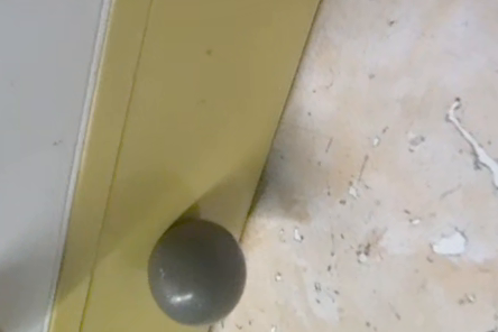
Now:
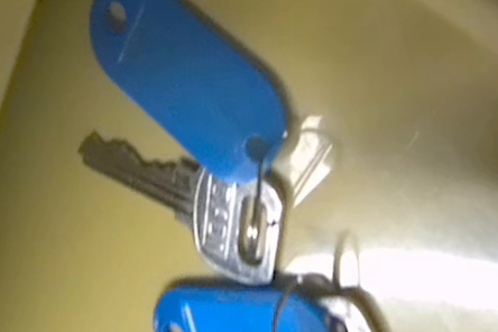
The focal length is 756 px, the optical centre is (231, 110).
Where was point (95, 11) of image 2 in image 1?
hidden
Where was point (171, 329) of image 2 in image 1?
hidden
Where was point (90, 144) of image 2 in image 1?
hidden
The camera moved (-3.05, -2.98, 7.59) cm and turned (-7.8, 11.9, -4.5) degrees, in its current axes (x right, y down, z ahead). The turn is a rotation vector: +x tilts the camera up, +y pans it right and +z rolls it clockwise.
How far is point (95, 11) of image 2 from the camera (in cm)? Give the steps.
Match in image 1: hidden, so can't triangulate
Estimated depth ≈ 15.9 cm
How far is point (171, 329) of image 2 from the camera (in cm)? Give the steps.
Match in image 1: hidden, so can't triangulate
Estimated depth ≈ 17.0 cm
